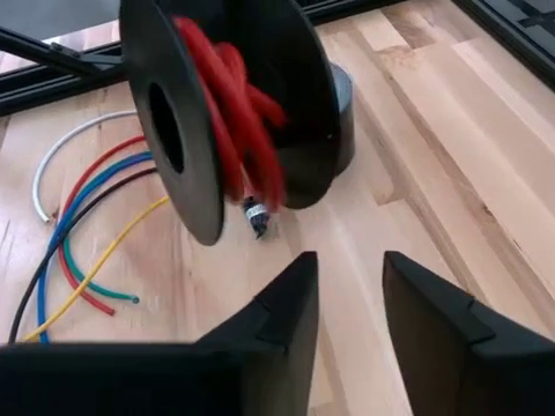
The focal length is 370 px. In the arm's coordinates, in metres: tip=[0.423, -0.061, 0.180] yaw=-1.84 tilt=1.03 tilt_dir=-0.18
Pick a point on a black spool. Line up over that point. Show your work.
Black spool: pixel (265, 27)
Spot straight below the gripper: (372, 397)
Gap right in the picture ≈ -0.019 m
Gap up in the picture ≈ 0.053 m
Picture right, in the arm's axes = (cos(yaw), sin(yaw)) = (cos(-1.84), sin(-1.84)) = (-0.266, -0.964)
Picture up, in the arm's axes = (-sin(yaw), cos(yaw)) = (0.964, -0.266)
Move = gap right · picture right + gap up · picture up = -0.019 · (-0.266, -0.964) + 0.053 · (0.964, -0.266) = (0.056, 0.004) m
Goal = tip + move = (0.423, -0.061) + (0.056, 0.004) = (0.479, -0.057) m
Distance to move = √(0.056² + 0.004²) = 0.056 m
Lined up already (within 0.02 m)? 0.056 ≥ 0.02, so no
